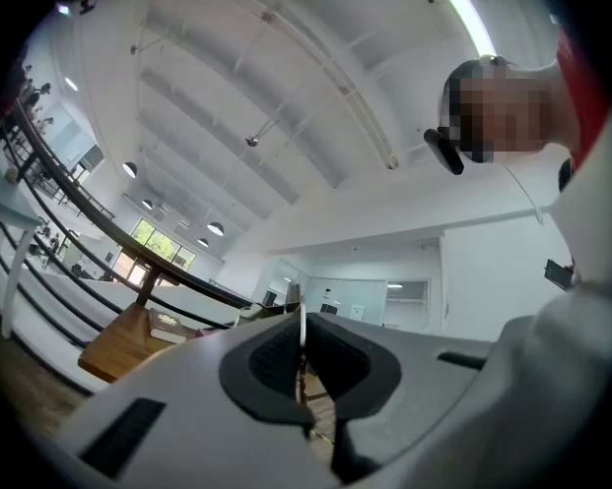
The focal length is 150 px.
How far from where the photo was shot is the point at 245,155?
306.2cm

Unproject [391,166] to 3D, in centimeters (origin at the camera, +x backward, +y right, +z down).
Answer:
(-204.0, 138.3, -125.5)

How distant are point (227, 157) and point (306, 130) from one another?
220.7 cm

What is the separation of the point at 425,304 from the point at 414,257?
44.08 inches

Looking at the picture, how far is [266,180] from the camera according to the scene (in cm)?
344.9

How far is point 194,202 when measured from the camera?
479.9 cm

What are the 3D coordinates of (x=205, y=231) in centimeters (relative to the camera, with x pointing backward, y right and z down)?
(-584.8, -446.0, -56.4)

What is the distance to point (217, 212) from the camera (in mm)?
5025

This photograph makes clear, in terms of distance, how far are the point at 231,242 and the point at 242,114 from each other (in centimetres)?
550.5

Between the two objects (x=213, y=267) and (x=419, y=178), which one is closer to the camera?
(x=419, y=178)

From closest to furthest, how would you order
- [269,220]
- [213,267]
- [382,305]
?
[382,305], [269,220], [213,267]

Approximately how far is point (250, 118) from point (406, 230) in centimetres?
322.5

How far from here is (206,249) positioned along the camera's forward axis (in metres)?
6.050

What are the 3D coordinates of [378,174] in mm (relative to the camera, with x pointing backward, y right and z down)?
(-2300, 1273, -1221)

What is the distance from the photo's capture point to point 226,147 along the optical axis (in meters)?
2.752

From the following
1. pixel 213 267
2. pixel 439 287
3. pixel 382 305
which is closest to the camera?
pixel 439 287

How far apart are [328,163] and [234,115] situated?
2.163 meters

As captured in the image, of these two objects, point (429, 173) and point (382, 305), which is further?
point (382, 305)

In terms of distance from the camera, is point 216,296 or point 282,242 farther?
point 282,242

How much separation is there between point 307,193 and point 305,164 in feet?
2.733

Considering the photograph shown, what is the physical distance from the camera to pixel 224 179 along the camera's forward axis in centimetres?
386.5

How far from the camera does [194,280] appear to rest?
0.764 metres

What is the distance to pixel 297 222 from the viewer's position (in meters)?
3.362
